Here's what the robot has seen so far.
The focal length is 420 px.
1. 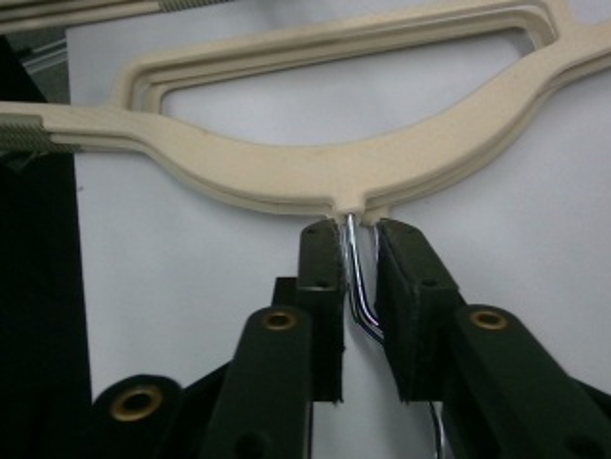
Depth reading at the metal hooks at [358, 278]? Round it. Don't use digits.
ten centimetres
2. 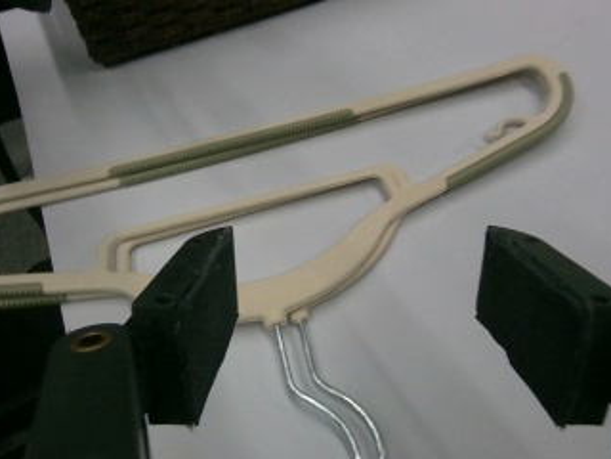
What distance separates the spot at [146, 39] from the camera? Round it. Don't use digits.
thirty-three centimetres
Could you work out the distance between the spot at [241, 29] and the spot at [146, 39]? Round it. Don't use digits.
eight centimetres
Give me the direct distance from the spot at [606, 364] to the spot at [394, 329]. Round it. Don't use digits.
eleven centimetres
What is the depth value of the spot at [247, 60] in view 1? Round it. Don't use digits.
sixteen centimetres
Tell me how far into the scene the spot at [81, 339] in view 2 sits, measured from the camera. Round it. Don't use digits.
seven centimetres
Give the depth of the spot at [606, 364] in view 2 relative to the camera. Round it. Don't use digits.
seven centimetres
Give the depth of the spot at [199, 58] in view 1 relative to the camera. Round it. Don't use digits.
sixteen centimetres
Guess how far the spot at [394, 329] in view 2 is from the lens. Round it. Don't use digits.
seventeen centimetres
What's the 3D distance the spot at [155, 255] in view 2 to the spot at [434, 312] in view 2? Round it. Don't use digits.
fourteen centimetres
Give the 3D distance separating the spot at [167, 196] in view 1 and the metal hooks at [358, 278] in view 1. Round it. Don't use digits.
eight centimetres
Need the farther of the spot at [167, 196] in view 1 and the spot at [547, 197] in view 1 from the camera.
the spot at [167, 196] in view 1
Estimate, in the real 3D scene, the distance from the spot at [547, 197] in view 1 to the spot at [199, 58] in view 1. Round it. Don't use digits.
thirteen centimetres
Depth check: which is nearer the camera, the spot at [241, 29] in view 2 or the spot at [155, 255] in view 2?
the spot at [155, 255] in view 2
